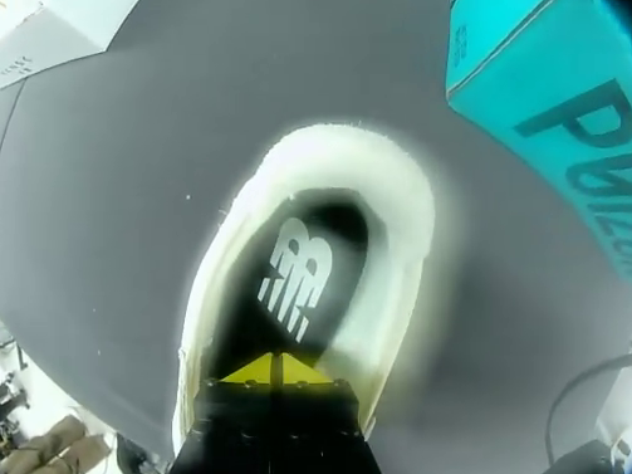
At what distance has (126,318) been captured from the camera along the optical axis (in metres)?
0.166

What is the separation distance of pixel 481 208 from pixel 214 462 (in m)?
0.209

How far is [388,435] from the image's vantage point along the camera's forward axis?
6.92 inches

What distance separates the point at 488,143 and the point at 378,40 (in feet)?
0.375

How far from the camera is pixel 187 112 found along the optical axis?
16.2 centimetres

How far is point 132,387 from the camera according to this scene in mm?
169

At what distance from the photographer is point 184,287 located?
0.546ft

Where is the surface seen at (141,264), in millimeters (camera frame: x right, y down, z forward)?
(-128, 19, 165)

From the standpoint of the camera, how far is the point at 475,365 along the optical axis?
175 millimetres

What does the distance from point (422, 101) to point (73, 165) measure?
0.977 feet

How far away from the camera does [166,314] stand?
16.7cm

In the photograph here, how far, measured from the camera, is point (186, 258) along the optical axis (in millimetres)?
166

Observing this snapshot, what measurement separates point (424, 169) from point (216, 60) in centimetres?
17.0

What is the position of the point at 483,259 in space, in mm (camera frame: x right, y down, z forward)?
(127, 14, 170)

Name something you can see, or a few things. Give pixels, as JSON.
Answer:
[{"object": "dark insole", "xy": [302, 263]}]
